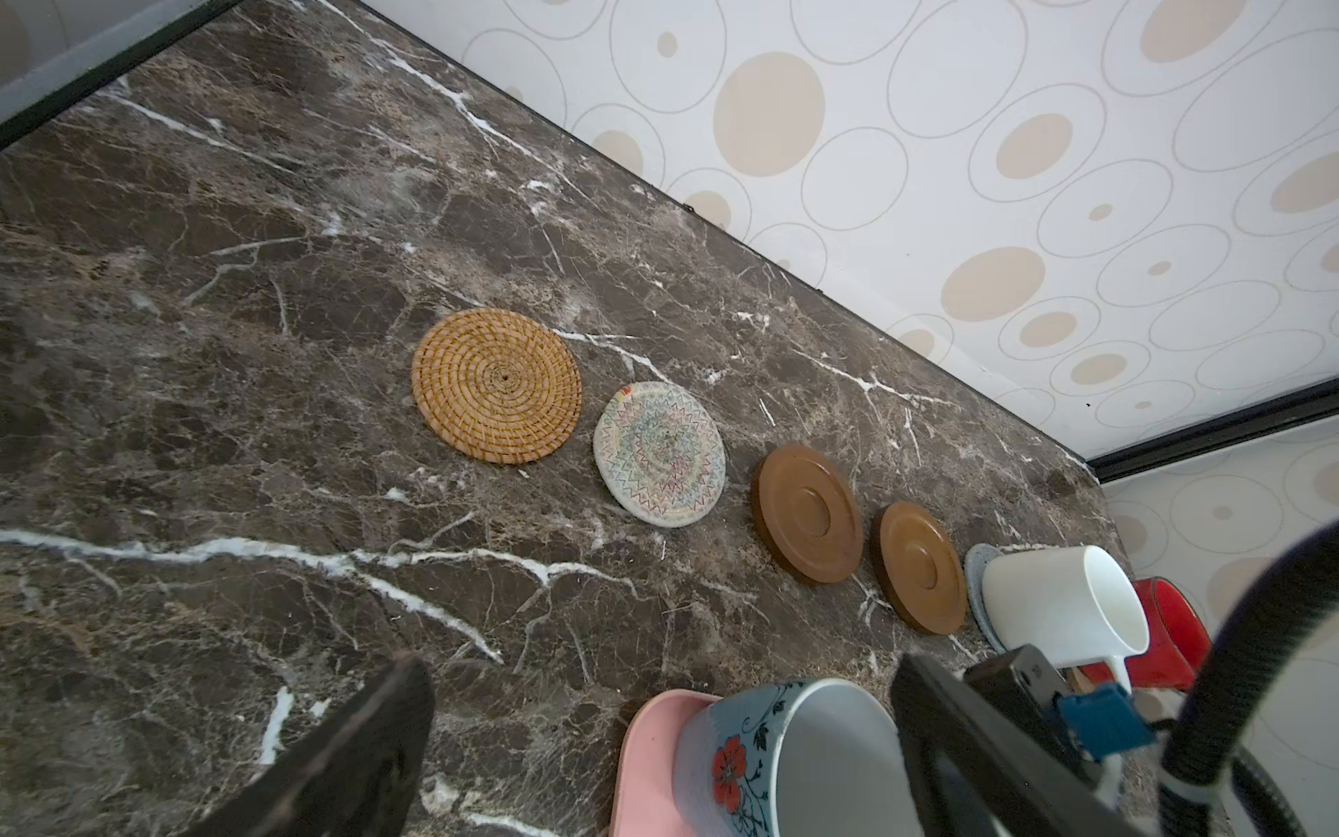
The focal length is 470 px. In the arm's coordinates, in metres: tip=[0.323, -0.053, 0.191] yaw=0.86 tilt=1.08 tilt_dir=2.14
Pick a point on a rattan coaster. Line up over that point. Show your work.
Rattan coaster: at (495, 373)
Where the gripper would land: (484, 711)
Error right in the image ≈ -0.028 m (as if seen from straight overhead; perspective puts the point's pixel right of the landing spot)
Error up in the image ≈ 0.177 m
Image right, in the arm's axes = (cos(yaw), sin(yaw)) = (cos(0.86), sin(0.86)) = (0.652, 0.758)
Image up, in the arm's axes = (-sin(yaw), cos(yaw)) = (-0.758, 0.652)
Move = error right × image right + error up × image up = -0.028 × (0.652, 0.758) + 0.177 × (-0.758, 0.652) = (-0.152, 0.094) m
Target = tip + move = (0.323, -0.053) + (-0.152, 0.094) = (0.171, 0.041) m
Distance to move = √((-0.152)² + 0.094²) = 0.179 m
Already lined up (within 0.02 m)? 0.179 ≥ 0.02, so no
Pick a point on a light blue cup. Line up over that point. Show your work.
Light blue cup: at (816, 736)
Where the gripper would land: (484, 711)
Error right in the image ≈ 0.147 m
Error up in the image ≈ -0.012 m
Image right, in the arm's axes = (cos(yaw), sin(yaw)) = (cos(0.86), sin(0.86)) = (0.652, 0.758)
Image up, in the arm's axes = (-sin(yaw), cos(yaw)) = (-0.758, 0.652)
Move = error right × image right + error up × image up = 0.147 × (0.652, 0.758) + (-0.012) × (-0.758, 0.652) = (0.105, 0.104) m
Target = tip + move = (0.323, -0.053) + (0.105, 0.104) = (0.428, 0.051) m
Distance to move = √(0.105² + 0.104²) = 0.148 m
Already lined up (within 0.02 m)? 0.148 ≥ 0.02, so no
